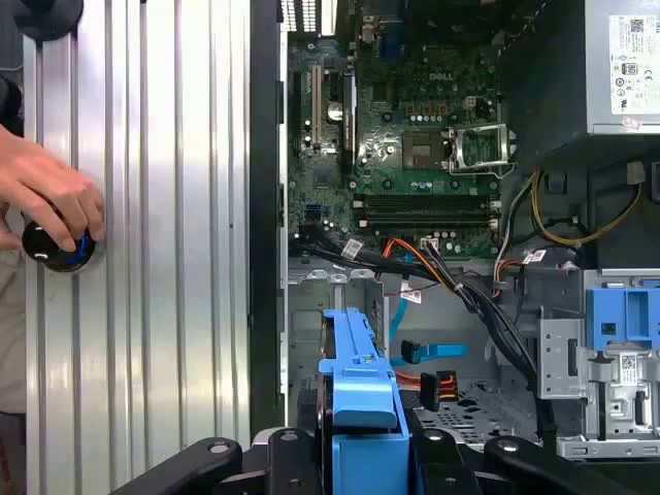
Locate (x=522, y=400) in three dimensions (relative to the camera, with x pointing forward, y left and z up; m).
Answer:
(0.413, -0.198, -0.151)

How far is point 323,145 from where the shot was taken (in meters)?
0.453

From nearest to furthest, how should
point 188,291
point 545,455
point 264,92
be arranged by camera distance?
point 545,455, point 264,92, point 188,291

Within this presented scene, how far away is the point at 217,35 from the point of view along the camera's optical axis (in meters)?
0.474

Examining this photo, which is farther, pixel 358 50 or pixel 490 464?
pixel 358 50

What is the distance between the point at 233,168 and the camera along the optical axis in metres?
0.473

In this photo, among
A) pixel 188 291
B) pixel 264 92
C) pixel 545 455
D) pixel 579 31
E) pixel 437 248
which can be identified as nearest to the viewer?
pixel 545 455

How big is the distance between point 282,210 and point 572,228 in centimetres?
35.5

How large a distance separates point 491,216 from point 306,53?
27.3 cm

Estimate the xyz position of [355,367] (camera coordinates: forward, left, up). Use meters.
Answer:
(0.131, -0.009, -0.037)

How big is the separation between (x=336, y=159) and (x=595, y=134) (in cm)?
24.2

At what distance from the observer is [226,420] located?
46.9 centimetres

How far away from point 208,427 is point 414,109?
0.430 metres

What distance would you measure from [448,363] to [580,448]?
0.169 meters

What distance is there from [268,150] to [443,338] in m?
0.303

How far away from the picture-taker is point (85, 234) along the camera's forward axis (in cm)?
43.8

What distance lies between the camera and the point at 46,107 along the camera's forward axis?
18.43 inches

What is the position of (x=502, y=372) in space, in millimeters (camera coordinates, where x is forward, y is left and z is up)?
(455, -196, -135)

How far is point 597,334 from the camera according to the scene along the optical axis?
300 mm

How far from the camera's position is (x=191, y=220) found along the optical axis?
1.538ft

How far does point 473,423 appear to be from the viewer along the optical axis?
0.372m

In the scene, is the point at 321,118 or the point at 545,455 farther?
the point at 321,118

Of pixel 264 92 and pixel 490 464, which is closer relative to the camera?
pixel 490 464
